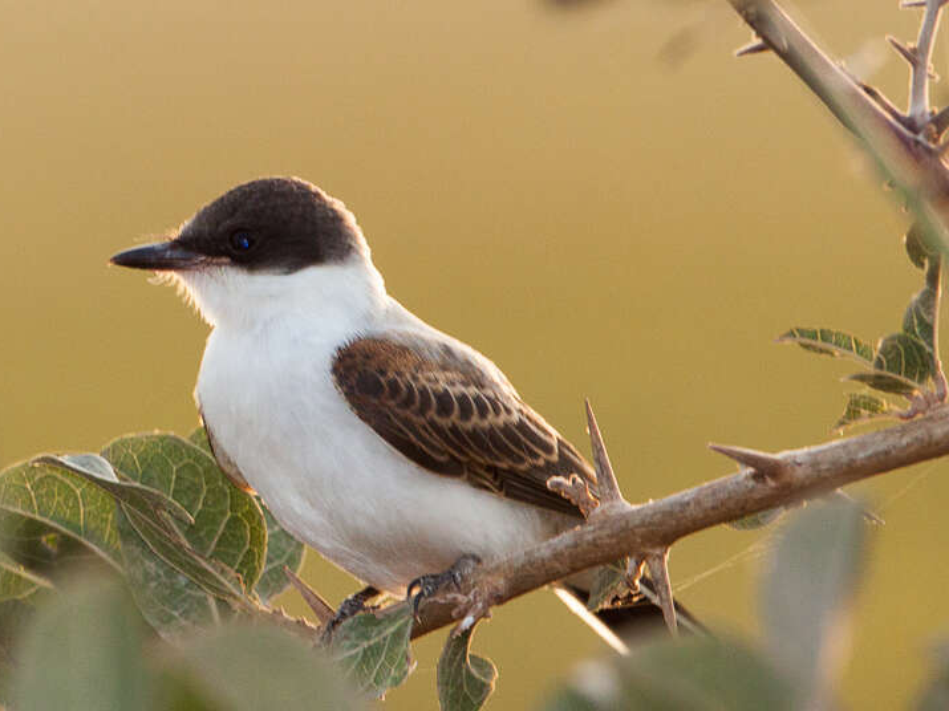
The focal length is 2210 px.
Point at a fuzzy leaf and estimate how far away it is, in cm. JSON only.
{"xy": [190, 549], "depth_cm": 42.1}
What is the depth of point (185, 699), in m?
0.286
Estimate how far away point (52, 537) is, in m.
0.415
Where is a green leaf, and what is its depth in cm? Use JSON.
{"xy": [812, 586], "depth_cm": 28.7}
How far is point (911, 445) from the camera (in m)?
0.394
